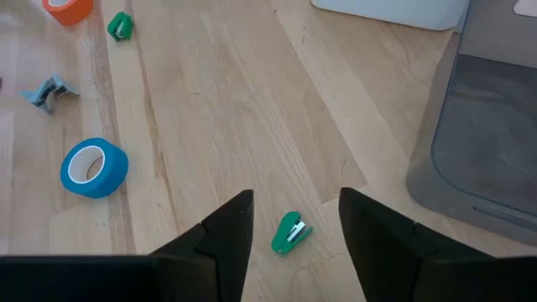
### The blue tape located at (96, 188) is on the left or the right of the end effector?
The answer is left.

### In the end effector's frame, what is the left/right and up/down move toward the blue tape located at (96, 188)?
It's 0.189 m to the left and 0.076 m down in the gripper's frame.

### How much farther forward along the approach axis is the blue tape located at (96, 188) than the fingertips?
Approximately 0.149 m.

